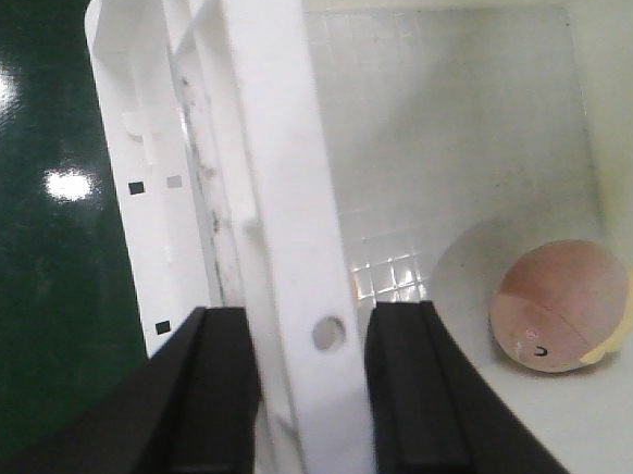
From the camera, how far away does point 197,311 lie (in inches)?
4.35

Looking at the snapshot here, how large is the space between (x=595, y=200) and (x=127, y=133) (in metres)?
0.358

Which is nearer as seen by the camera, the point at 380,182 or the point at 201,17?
the point at 201,17

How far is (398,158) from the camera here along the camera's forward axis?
14.28 inches

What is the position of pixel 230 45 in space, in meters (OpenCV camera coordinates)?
(-0.015, -0.033, 0.091)

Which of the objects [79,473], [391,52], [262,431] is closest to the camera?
[79,473]

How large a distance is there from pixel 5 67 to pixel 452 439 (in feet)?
1.196

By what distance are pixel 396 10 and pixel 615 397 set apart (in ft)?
0.917

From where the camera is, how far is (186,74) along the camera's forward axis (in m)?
0.146

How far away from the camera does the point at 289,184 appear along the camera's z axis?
93 millimetres

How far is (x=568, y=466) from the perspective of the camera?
0.865 feet

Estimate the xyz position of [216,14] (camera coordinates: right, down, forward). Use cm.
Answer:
(-2.0, -4.4, 10.4)

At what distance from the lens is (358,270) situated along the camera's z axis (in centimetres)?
36.7

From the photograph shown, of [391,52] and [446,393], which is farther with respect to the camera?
[391,52]

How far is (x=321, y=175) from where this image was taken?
0.094 metres

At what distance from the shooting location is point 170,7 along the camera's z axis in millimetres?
158

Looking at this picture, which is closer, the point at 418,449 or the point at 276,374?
the point at 418,449

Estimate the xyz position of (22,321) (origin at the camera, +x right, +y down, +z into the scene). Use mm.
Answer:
(-186, 53, 344)

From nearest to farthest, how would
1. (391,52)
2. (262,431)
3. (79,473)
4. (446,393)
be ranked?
(79,473) → (446,393) → (262,431) → (391,52)

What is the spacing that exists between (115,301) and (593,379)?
0.979ft

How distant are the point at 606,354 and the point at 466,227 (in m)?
0.119

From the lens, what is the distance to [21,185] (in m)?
0.338

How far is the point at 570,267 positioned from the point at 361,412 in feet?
0.934
